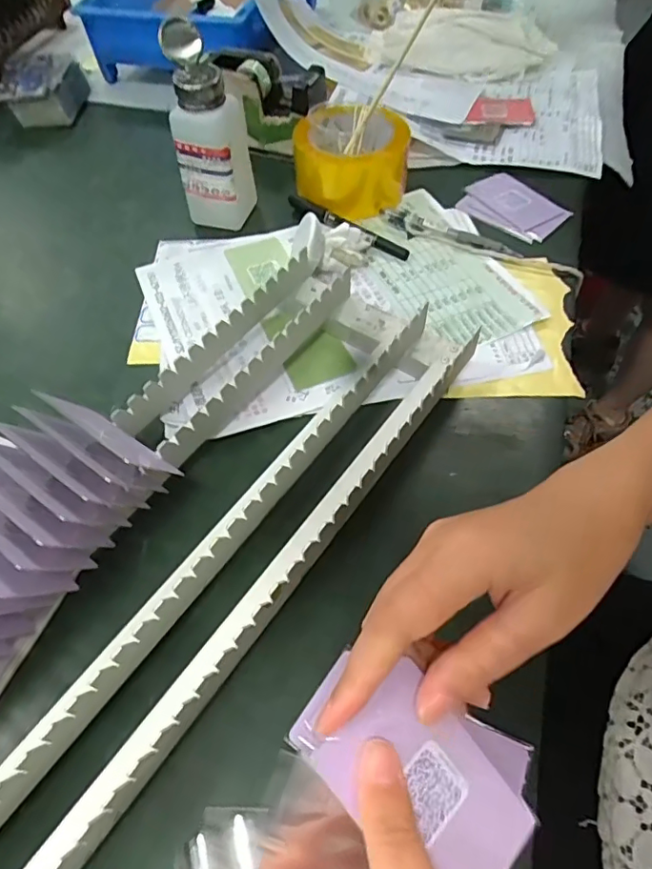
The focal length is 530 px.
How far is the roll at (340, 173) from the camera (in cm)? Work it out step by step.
Opposite edges: (293, 161), (407, 161)
True size ~ 10.8 cm
Apparent size = 407 - 293 = 114 px
Distance = focal length * true size / apparent size = 530 * 10.8 / 114 = 50.2 cm
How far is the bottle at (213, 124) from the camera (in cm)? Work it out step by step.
Opposite edges: (188, 20), (222, 230)
True size ~ 18.7 cm
Apparent size = sqrt((222 - 188)**2 + (230 - 20)**2) = 213 px
Distance = focal length * true size / apparent size = 530 * 18.7 / 213 = 46.5 cm
